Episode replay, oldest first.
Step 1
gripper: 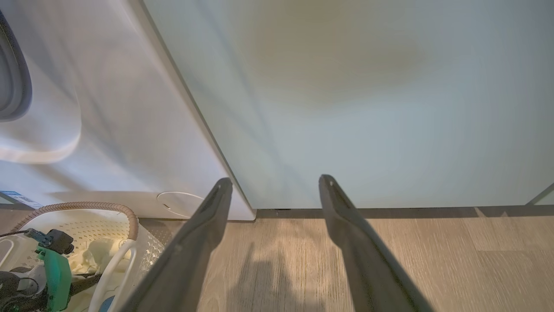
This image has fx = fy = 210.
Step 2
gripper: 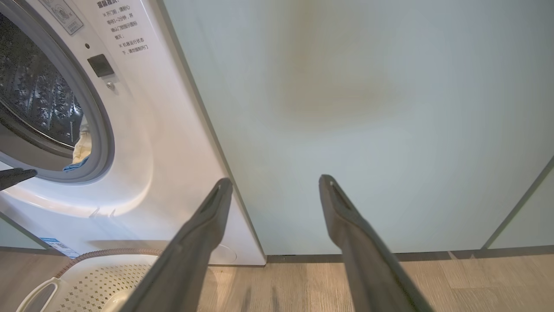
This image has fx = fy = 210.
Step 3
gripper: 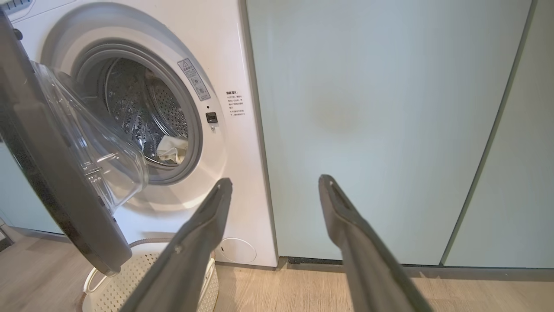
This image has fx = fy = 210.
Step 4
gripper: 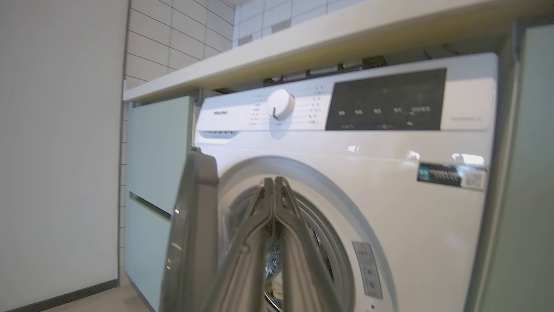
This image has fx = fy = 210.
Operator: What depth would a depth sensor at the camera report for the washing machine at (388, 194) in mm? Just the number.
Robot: 270
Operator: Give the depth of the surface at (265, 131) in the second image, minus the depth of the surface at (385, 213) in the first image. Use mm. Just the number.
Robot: -152
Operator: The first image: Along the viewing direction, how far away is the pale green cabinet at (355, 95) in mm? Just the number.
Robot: 177
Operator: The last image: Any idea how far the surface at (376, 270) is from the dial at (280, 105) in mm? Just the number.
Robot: 295
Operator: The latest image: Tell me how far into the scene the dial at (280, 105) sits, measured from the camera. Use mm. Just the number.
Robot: 368
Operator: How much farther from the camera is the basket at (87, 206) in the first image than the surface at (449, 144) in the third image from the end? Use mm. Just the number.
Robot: 116
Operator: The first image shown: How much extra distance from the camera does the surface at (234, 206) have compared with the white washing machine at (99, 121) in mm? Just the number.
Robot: 139
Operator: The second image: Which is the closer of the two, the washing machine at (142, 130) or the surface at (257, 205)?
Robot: washing machine at (142, 130)
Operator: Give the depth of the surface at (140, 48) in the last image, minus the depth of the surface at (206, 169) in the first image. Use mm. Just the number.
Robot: 748
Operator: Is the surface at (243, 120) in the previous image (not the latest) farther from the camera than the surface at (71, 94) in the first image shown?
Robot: yes
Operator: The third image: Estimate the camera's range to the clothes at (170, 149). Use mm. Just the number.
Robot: 636
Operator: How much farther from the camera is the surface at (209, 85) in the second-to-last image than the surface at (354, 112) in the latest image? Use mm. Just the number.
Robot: 107
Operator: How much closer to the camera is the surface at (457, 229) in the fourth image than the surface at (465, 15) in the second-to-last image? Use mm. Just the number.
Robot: 58
